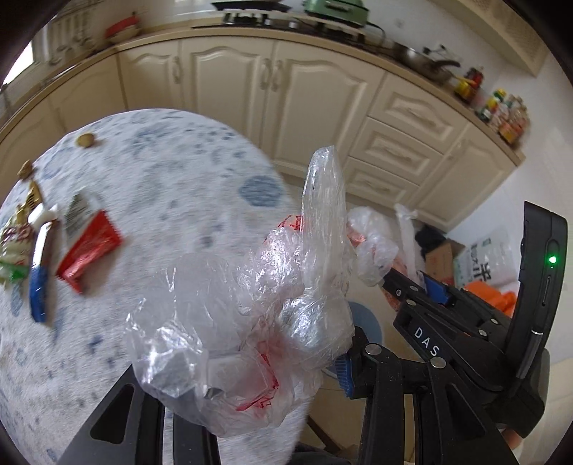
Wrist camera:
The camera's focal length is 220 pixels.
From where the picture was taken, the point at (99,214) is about 0.139m away.
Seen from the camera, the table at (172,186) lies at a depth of 0.215m.
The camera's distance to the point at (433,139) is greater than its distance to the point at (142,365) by 0.667m.
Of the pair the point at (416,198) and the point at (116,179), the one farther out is the point at (416,198).
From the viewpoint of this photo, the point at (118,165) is 0.216m away.
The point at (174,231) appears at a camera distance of 0.192m.
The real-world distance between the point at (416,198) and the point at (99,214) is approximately 1.291m.
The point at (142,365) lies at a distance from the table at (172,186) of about 0.209m.
